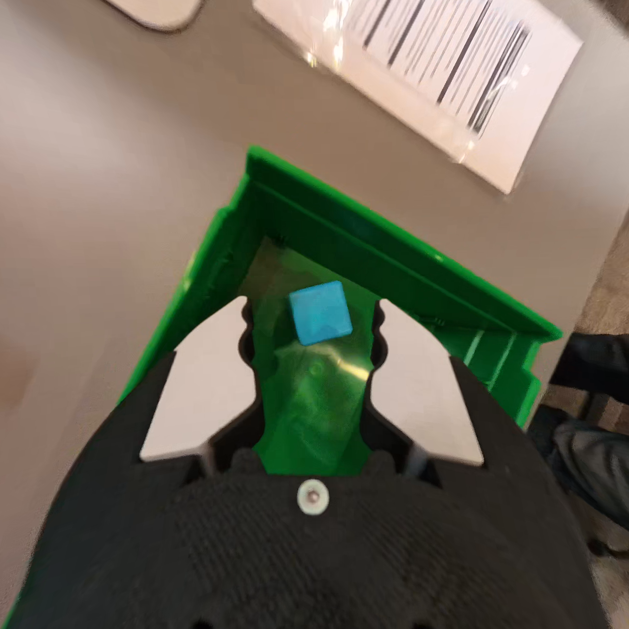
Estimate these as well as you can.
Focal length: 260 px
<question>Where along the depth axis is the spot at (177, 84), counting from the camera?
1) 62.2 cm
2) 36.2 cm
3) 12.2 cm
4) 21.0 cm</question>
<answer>4</answer>
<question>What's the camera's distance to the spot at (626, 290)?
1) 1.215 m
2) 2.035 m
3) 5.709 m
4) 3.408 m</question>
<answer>1</answer>
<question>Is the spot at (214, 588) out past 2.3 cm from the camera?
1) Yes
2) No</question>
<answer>1</answer>
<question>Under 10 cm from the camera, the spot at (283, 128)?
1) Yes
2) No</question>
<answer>2</answer>
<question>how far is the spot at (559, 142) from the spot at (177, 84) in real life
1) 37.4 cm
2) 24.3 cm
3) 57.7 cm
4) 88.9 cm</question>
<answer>1</answer>
